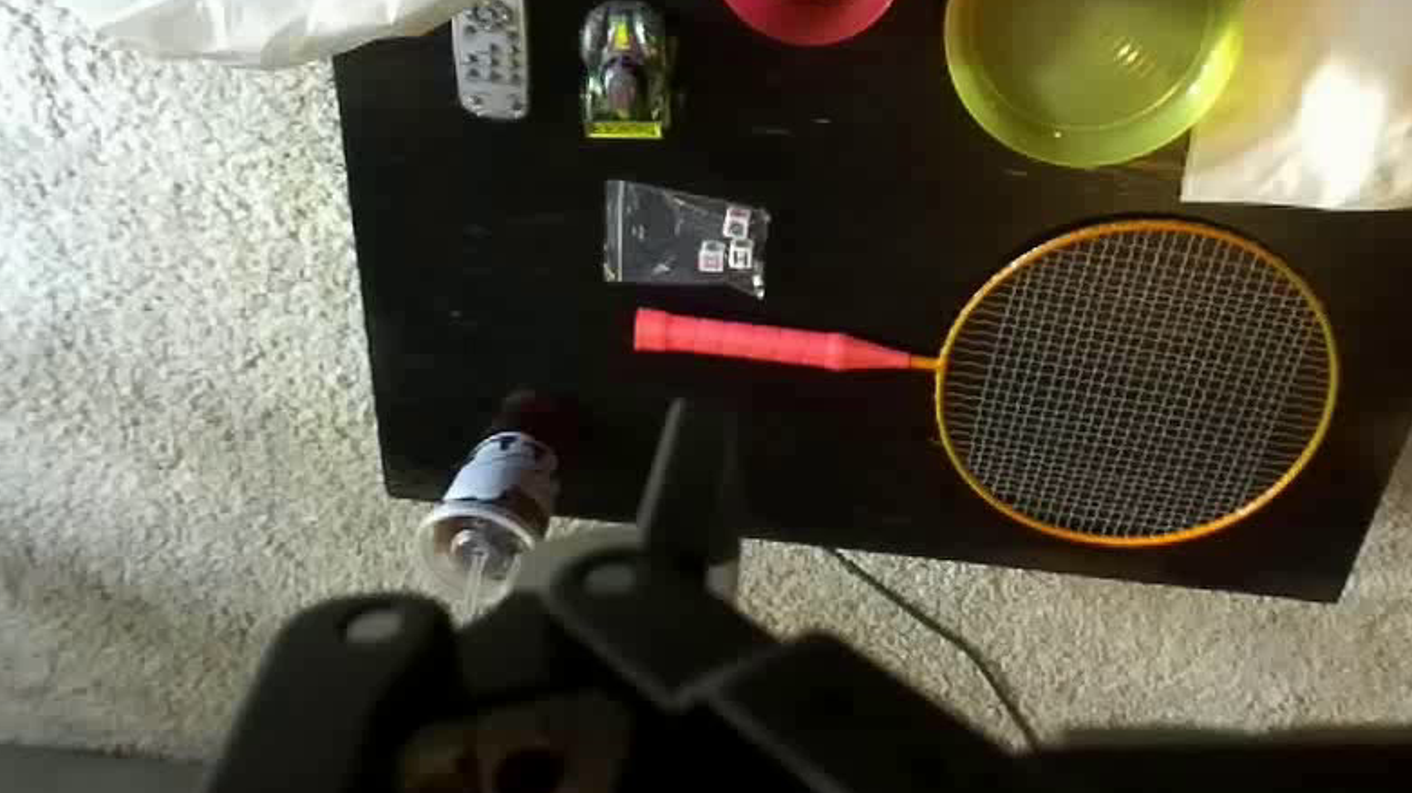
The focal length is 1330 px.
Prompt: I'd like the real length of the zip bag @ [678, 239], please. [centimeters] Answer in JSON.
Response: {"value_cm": 11.5}

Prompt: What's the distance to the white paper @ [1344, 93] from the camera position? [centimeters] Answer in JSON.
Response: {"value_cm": 86.6}

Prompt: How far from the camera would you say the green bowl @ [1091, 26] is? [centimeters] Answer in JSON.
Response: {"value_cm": 84.9}

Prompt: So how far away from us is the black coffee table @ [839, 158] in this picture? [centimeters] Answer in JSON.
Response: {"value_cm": 91.0}

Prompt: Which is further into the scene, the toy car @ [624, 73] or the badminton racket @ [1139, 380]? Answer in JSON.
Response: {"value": "badminton racket"}

